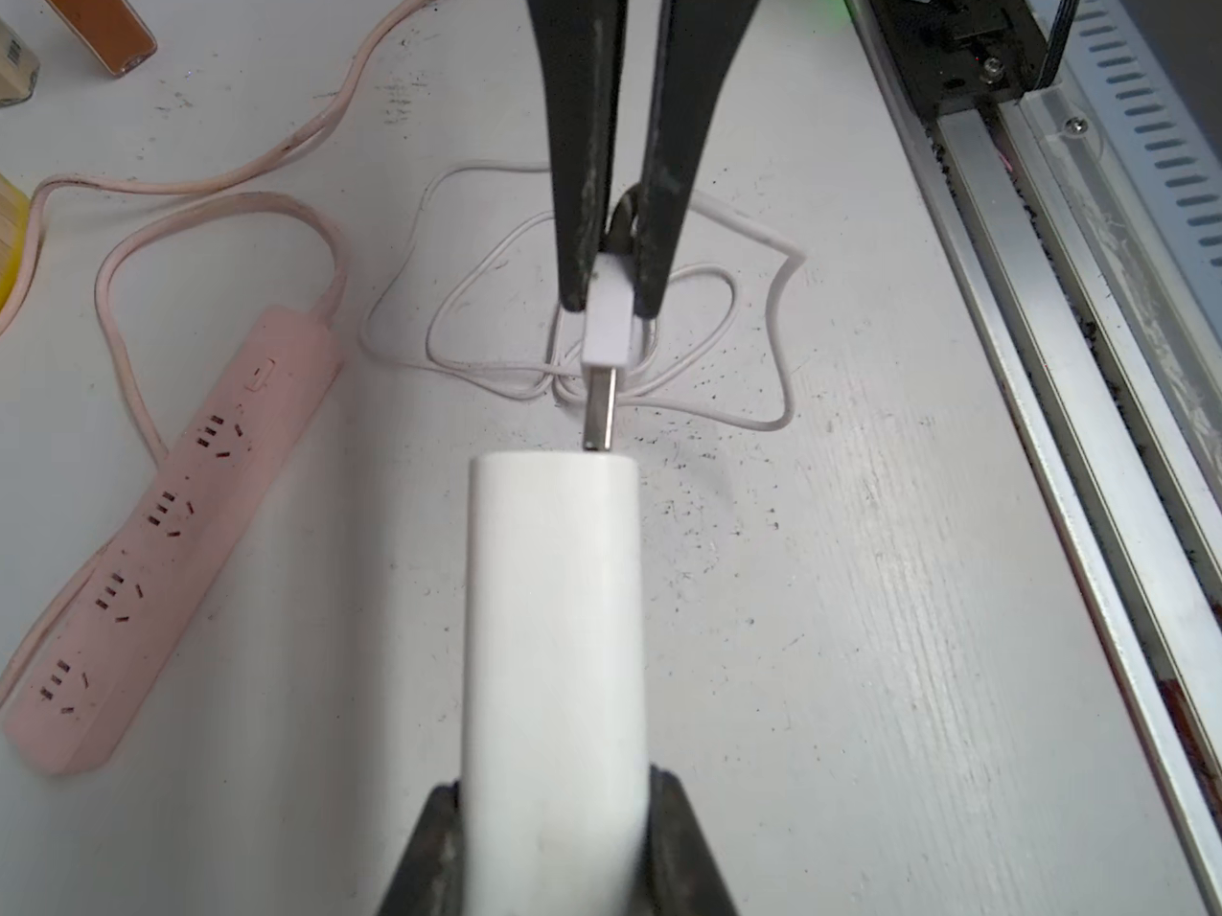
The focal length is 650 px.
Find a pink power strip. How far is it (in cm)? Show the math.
Location: (110, 649)
Edge pixels: (130, 516), (219, 569)
Size in the image = √((219 - 130)² + (569 - 516)²) = 104 px
Real size ≈ 5.0 cm
Depth = focal length × real size / size in the image = 650 × 5.0 / 104 = 31.2 cm
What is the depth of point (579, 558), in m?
0.091
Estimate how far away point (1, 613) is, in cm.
35.0
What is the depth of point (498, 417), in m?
0.340
